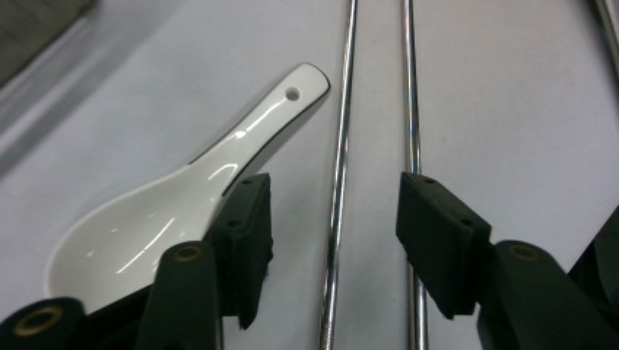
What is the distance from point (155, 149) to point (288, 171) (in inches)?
2.29

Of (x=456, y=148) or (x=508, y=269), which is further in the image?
(x=456, y=148)

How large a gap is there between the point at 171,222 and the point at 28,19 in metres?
0.091

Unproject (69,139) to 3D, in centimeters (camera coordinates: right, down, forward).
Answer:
(-10.2, -1.5, 13.3)

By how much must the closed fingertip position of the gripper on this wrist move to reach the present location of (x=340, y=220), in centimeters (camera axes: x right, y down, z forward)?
(0.4, 1.3, 2.9)

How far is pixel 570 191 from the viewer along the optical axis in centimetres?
15.5

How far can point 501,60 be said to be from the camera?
0.156 m

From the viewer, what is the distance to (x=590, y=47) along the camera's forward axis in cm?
16.2

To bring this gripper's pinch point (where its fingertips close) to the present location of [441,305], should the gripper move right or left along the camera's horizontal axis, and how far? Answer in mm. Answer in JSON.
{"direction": "right", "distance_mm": 23}

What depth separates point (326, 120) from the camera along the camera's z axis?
14.5 centimetres

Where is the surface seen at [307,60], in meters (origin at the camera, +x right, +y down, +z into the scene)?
(-0.001, -0.053, 0.146)

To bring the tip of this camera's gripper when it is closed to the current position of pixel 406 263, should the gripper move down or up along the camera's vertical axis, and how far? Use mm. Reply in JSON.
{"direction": "down", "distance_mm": 33}

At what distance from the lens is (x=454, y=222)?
0.073 metres

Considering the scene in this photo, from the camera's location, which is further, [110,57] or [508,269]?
[110,57]

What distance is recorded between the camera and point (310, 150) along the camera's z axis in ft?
0.470

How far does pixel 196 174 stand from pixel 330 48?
83mm

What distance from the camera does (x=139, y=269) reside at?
10.5 centimetres

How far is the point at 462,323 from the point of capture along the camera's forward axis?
144 millimetres

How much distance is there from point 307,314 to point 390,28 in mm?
138

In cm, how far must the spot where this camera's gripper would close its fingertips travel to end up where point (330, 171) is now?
3.1

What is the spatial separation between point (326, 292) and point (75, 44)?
0.153m

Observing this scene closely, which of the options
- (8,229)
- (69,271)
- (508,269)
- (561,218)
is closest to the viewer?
(508,269)

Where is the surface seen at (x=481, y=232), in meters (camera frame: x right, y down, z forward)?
(0.037, 0.013, 0.069)

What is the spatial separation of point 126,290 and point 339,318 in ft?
0.280

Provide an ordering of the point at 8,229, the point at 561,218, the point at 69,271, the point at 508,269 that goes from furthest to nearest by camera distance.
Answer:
the point at 561,218 > the point at 8,229 > the point at 69,271 > the point at 508,269

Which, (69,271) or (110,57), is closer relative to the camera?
(69,271)

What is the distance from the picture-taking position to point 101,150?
134mm
